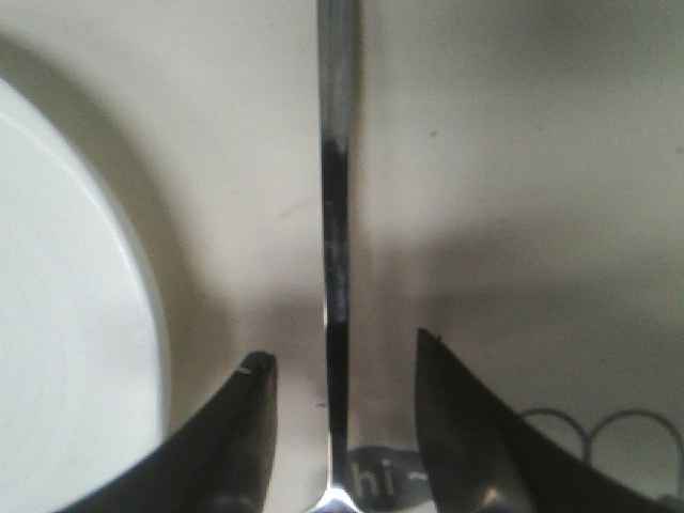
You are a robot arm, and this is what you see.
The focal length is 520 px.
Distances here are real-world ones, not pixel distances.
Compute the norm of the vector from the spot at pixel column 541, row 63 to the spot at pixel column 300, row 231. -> 71mm
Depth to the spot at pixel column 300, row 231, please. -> 140mm
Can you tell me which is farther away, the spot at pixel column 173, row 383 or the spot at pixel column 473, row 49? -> the spot at pixel column 173, row 383
